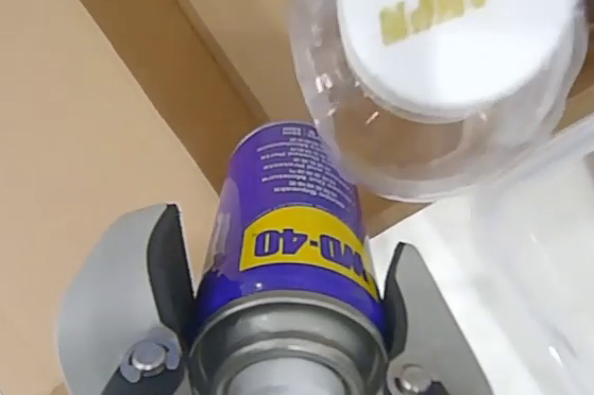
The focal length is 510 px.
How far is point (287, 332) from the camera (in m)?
0.103
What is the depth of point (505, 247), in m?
0.251
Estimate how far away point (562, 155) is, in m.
0.149
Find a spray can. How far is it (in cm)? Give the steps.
Position in the image: (289, 346)
Edge pixels: (197, 306), (380, 306)
Size in the image = 380 - 197 = 183 px
Real size ≈ 4.0 cm
Depth = focal length × real size / size in the image = 510 × 4.0 / 183 = 11.1 cm
